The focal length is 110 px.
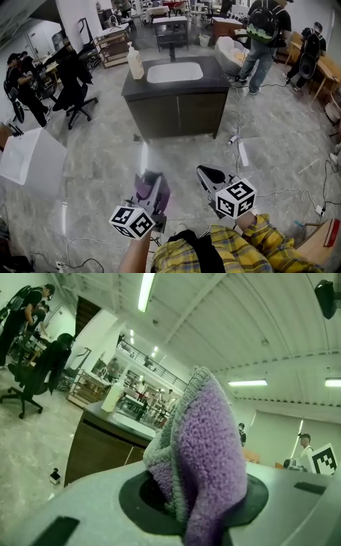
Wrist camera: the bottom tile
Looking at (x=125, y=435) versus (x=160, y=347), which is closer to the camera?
(x=125, y=435)

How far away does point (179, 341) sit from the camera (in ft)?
9.969

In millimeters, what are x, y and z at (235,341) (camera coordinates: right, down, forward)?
(1363, -1466, 1846)

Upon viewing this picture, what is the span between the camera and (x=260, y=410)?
134.91 inches

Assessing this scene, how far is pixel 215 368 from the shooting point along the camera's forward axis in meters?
3.411

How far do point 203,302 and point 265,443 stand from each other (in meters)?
4.506

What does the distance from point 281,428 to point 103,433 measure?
4.565 m

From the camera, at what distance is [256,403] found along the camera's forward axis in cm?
359.8

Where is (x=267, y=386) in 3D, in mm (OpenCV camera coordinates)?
(2815, -657, 2430)

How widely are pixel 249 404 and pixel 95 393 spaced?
536.2 centimetres

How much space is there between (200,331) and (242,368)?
1521 millimetres

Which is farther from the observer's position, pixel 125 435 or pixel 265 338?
pixel 265 338

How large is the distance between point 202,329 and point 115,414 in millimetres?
2516

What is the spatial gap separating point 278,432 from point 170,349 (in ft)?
15.441

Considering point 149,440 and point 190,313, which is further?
point 190,313

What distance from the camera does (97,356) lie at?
2823mm

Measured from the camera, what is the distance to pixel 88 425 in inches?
25.86

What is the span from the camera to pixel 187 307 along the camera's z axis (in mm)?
1561

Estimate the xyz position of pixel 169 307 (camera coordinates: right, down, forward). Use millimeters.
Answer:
(-113, -2302, 1925)

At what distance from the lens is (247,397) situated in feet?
12.771

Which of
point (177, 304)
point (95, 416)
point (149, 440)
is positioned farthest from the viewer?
point (177, 304)

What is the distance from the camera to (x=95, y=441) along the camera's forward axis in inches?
27.08

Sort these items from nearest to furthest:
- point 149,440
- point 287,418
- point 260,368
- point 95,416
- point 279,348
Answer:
point 95,416 → point 149,440 → point 279,348 → point 260,368 → point 287,418
